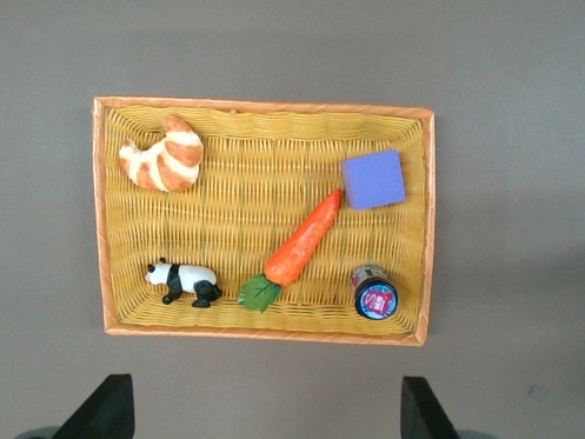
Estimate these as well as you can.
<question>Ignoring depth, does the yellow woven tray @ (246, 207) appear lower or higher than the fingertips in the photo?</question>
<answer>Higher.</answer>
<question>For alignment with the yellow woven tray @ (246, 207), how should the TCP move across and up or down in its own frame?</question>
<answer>Left: 0.054 m, up: 0.054 m.</answer>
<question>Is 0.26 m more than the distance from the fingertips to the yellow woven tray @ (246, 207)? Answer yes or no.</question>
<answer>No.</answer>
